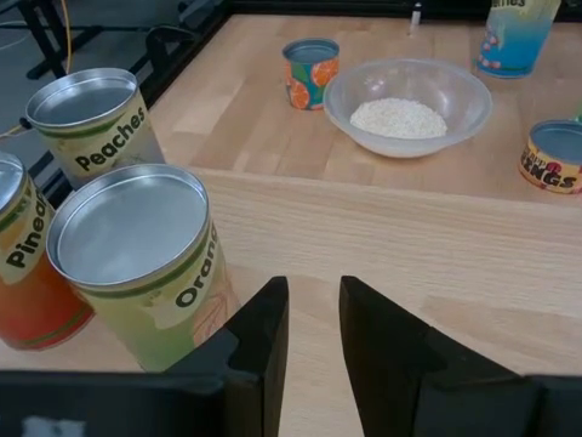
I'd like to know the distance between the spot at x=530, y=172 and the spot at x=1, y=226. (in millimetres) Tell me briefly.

399 millimetres

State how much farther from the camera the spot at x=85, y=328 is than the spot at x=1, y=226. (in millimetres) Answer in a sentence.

The spot at x=85, y=328 is farther by 64 millimetres.

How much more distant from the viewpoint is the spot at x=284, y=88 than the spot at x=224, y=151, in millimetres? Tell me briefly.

83 millimetres farther.

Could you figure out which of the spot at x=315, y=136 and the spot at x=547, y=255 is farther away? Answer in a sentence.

The spot at x=315, y=136 is further away.

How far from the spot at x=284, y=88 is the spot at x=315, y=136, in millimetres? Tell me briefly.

About 115 millimetres, straight-line.

